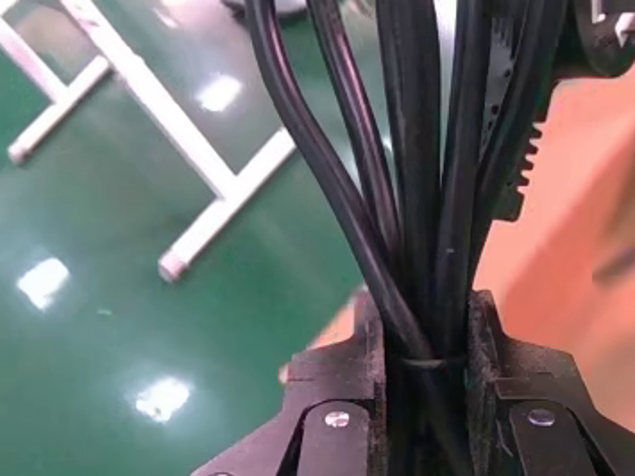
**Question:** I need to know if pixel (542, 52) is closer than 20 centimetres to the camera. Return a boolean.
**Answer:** true

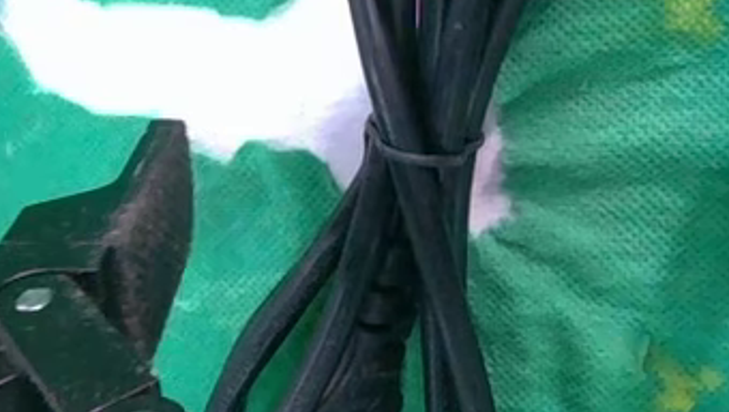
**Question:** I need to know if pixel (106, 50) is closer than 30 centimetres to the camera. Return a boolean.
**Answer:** true

